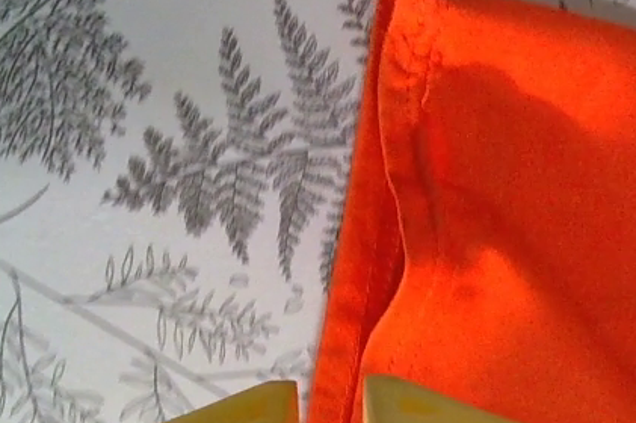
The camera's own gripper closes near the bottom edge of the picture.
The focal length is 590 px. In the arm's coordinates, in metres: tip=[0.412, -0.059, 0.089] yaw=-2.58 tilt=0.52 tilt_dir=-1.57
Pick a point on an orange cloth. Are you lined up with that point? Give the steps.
Orange cloth: pixel (568, 243)
Spot straight below the gripper: (256, 314)
Gap right in the picture ~ 0.097 m
Gap up in the picture ~ 0.015 m
Picture right, in the arm's axes = (cos(yaw), sin(yaw)) = (cos(-2.58), sin(-2.58)) = (-0.846, -0.533)
Picture up, in the arm's axes = (-sin(yaw), cos(yaw)) = (0.533, -0.846)
Move = gap right * picture right + gap up * picture up = 0.097 * (-0.846, -0.533) + 0.015 * (0.533, -0.846) = (-0.074, -0.064) m
Goal = tip + move = (0.412, -0.059) + (-0.074, -0.064) = (0.338, -0.123) m
Length of the move = sqrt((-0.074)**2 + (-0.064)**2) = 0.098 m
Lined up (within 0.02 m)? 0.098 >= 0.02, so no
